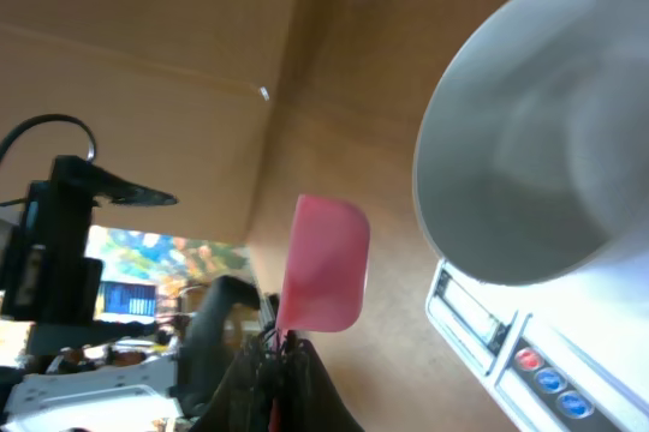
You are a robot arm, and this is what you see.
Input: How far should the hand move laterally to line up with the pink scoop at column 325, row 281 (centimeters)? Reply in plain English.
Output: In the left-right direction, the pink scoop at column 325, row 281 is displaced from the claw by 1.1 cm right.
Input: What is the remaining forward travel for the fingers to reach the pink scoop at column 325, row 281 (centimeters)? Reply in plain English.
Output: Looking down the gripper's axis, the fingertips are behind the pink scoop at column 325, row 281 by 1.5 cm.
